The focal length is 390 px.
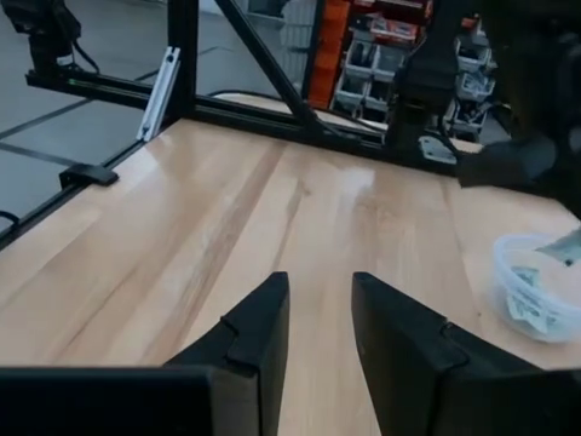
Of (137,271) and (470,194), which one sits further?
(470,194)

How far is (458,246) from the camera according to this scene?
1.456 feet

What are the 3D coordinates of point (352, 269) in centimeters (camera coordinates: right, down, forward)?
(6.0, 5.0, 37.9)

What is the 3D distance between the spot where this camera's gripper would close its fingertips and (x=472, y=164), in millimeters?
204

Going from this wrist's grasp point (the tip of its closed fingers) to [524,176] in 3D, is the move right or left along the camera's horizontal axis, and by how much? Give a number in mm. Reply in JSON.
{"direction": "right", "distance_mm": 136}

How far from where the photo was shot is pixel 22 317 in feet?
0.897

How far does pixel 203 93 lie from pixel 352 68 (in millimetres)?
1534

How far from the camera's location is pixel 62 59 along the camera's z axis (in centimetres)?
63.4

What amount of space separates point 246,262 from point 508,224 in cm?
34.9

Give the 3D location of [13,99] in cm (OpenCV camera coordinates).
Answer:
(-184.2, -78.5, 254.2)

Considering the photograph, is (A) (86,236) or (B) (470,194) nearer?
(A) (86,236)

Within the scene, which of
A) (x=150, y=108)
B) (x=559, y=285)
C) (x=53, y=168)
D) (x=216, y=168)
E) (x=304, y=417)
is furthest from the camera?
(x=53, y=168)

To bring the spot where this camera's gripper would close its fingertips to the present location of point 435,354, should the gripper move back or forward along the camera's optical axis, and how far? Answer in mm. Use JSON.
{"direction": "back", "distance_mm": 46}

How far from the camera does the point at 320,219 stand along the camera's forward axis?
17.48 inches

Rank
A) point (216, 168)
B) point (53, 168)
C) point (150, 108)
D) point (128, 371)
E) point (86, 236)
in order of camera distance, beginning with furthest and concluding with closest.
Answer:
point (53, 168) → point (150, 108) → point (216, 168) → point (86, 236) → point (128, 371)

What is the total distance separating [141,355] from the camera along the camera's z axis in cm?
26.5

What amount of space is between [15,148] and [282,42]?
5.195ft

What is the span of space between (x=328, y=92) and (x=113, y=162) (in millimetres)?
1925

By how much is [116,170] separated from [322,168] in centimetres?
26.9

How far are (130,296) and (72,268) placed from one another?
0.199ft

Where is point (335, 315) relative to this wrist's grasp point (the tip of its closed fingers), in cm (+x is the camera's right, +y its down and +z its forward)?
(3.0, 6.2, 21.6)

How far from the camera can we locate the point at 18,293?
0.954ft

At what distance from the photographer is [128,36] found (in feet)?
12.032

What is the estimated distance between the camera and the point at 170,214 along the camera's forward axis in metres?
0.405

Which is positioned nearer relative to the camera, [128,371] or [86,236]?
[128,371]

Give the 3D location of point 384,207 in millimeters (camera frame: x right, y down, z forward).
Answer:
(116, -13, 491)

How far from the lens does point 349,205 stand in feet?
1.577
